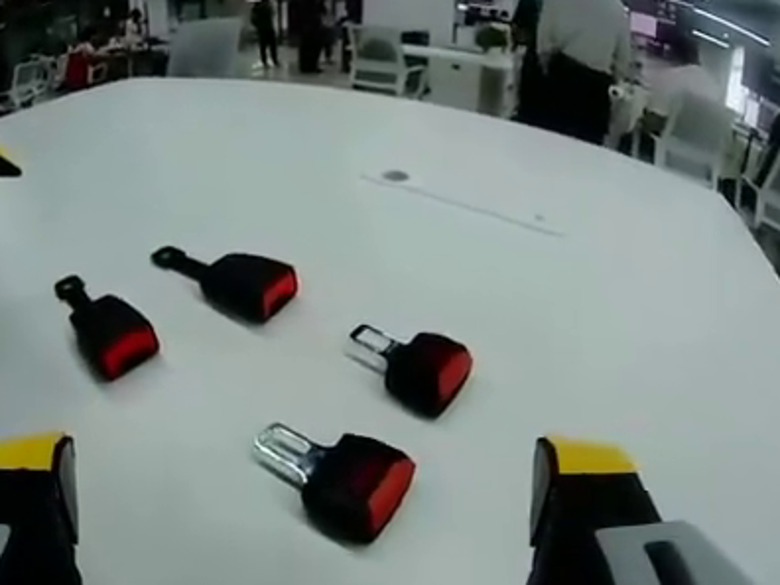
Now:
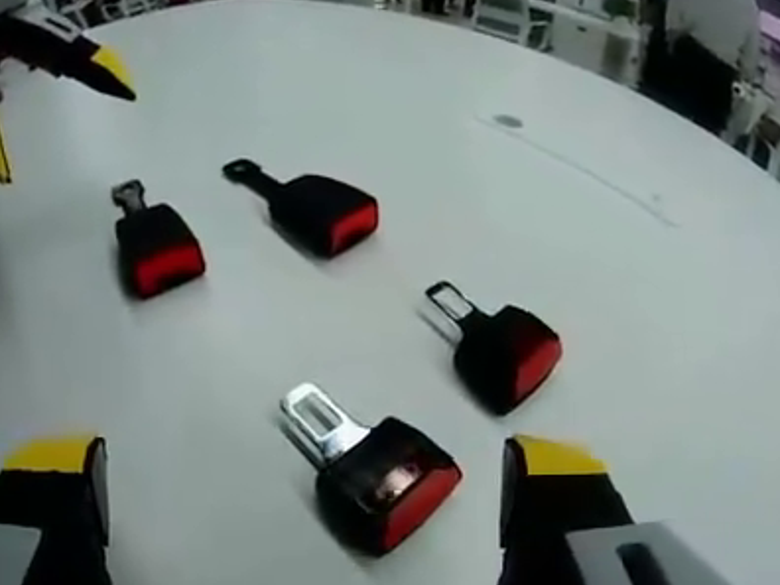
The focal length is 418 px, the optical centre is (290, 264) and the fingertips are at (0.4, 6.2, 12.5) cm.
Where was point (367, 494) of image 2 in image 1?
[348, 494]
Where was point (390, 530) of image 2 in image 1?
[374, 519]
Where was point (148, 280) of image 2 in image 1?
[113, 363]
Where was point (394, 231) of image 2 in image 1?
[312, 291]
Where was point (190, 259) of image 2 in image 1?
[146, 339]
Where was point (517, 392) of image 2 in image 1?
[442, 398]
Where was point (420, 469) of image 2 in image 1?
[385, 467]
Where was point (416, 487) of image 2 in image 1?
[385, 482]
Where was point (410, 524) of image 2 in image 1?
[387, 512]
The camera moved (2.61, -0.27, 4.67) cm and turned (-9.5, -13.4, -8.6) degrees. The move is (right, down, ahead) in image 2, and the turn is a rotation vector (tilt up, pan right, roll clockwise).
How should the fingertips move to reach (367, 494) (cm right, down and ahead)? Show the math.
Same point in image 1: (348, 494)
Lens distortion: significant, but it mostly cancels in the depth
Corrected for the turn = (348, 494) rotated by (9.5, 13.4, 8.6) degrees = (414, 432)
Shift in y = 432 - 494 = -62 px
Pixels from centre = 432 - 264 = 168 px
Depth = (focal length * move down - pixels from centre * move ahead) / shift = (418 * (-0.27) - 168 * 4.67) / (-62) = (-112.86 - 784.56) / (-62) = -897.42 / (-62) = 14.5 cm
Right of the camera ≈ 3.0 cm
Down from the camera ≈ 9.1 cm
From the fingertips = (right, down, depth) - fingertips = (3.0, 9.1, 14.5) - (0.4, 6.2, 12.5) = (2.6, 2.9, 2.0) cm
Is that point where the fingertips would close? no
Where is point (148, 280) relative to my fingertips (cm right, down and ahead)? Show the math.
Same point in image 1: (113, 363)
Lens distortion: too large to triangulate
Depth ≈ 25.3 cm
Right of the camera ≈ -8.9 cm
Down from the camera ≈ 1.0 cm
From the fingertips = (right, down, depth) - fingertips = (-8.9, 1.0, 25.3) - (0.4, 6.2, 12.5) = (-9.3, -5.2, 12.8) cm
Is that point where the fingertips would close? no
